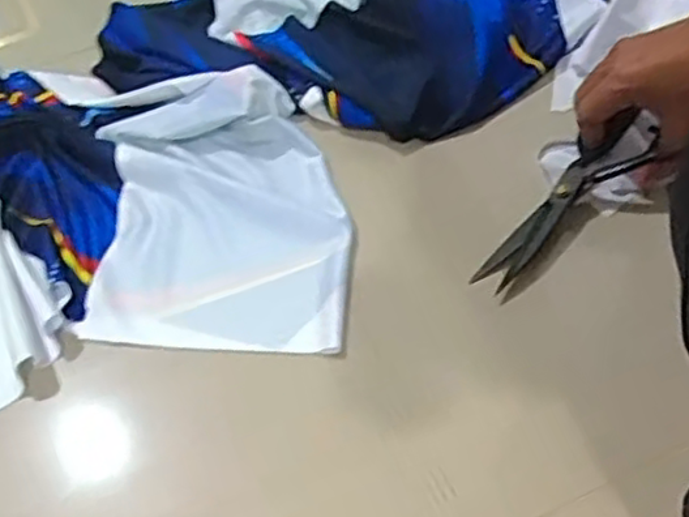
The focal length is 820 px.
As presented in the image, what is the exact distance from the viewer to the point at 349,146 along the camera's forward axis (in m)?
0.701

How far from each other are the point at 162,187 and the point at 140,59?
14.4 cm

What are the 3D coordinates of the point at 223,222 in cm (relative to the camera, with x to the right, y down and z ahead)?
(-9.9, -2.9, 66.8)

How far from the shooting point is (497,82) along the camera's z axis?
72.6cm

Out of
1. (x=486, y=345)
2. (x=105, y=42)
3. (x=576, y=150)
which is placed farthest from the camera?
(x=105, y=42)

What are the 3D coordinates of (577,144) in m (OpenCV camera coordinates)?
(0.192, -0.094, 0.679)

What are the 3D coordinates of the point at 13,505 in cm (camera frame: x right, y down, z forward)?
(-24.2, 18.1, 59.1)

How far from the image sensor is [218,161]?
712 mm

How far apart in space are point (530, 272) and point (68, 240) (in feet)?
1.231

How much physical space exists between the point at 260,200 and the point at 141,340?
0.152 metres

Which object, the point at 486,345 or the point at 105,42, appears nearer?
the point at 486,345

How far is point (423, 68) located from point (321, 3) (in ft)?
0.411

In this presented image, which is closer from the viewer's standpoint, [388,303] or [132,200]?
[388,303]

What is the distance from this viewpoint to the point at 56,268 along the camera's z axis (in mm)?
634

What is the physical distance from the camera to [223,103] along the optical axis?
704 millimetres

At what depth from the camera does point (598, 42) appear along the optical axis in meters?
0.734

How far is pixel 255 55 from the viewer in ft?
2.434

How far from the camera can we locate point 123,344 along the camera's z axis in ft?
1.998

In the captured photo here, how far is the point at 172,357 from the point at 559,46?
0.438 metres

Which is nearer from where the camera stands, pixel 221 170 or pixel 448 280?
pixel 448 280

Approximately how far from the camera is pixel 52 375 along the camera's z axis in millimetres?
597

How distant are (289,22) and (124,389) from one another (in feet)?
1.199

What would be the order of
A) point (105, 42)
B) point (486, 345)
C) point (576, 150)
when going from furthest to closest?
point (105, 42) > point (576, 150) > point (486, 345)
